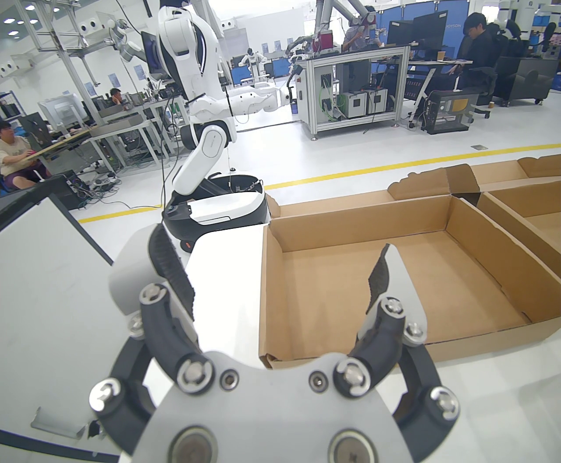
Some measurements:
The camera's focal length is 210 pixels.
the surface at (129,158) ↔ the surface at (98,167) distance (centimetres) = 57.9
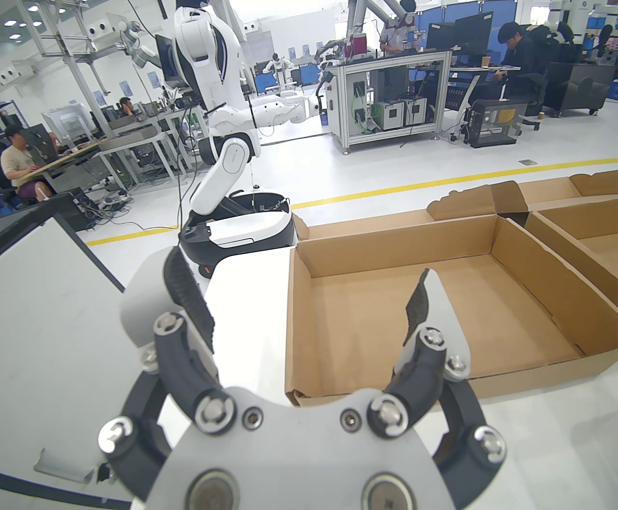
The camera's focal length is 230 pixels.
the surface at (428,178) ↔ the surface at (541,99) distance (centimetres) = 201.9
